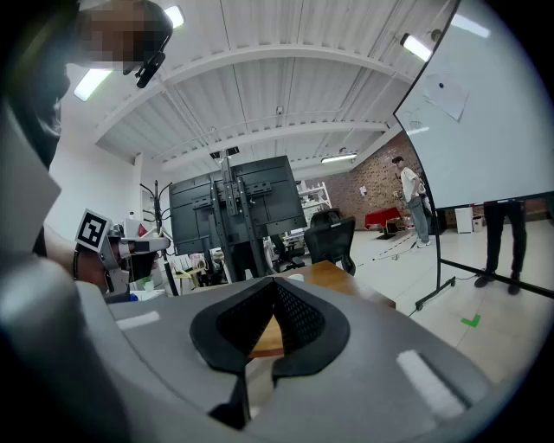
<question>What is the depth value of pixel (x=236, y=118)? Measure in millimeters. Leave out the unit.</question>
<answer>1725</answer>
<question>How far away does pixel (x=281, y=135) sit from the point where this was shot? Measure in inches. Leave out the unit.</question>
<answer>84.1</answer>
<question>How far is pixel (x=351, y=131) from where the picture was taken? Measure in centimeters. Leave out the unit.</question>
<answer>230.3</answer>
